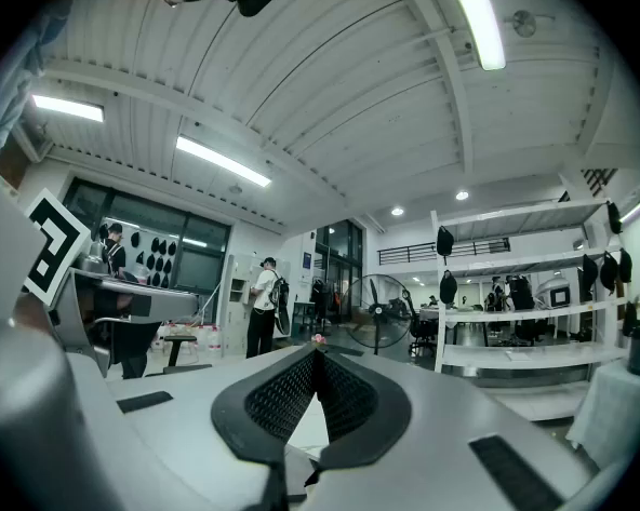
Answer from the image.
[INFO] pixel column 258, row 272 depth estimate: 3.01m
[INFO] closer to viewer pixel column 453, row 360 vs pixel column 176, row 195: pixel column 453, row 360
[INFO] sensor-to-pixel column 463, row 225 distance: 1.24m
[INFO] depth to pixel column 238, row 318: 2.57m
